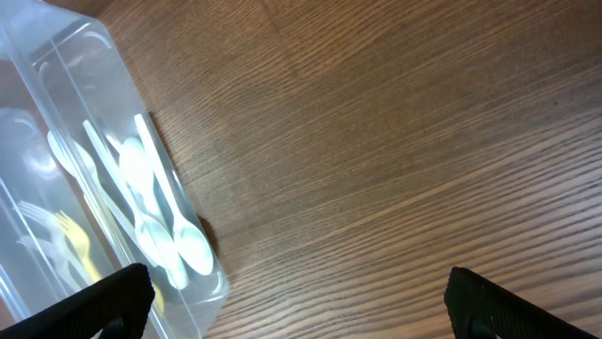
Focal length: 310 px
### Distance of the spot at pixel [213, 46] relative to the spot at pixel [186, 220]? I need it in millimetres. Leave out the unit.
164

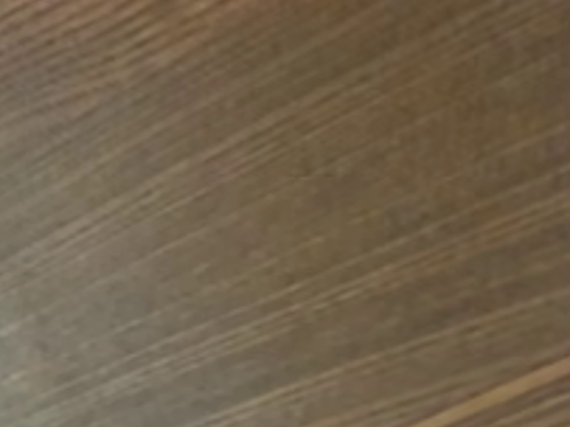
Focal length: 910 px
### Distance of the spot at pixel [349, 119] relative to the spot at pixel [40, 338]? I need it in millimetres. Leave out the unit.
109

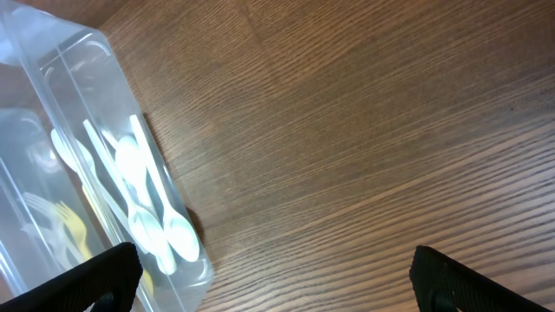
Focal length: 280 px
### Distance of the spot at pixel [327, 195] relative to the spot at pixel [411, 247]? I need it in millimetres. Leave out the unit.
87

